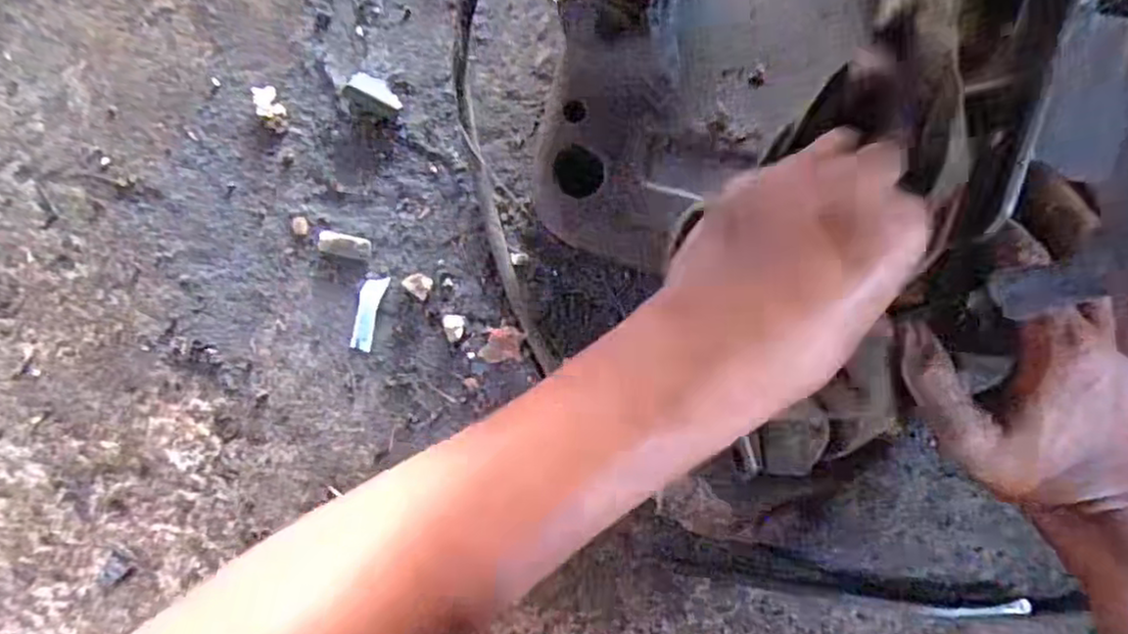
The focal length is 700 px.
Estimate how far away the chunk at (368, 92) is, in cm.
41.7
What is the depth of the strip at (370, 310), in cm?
42.3
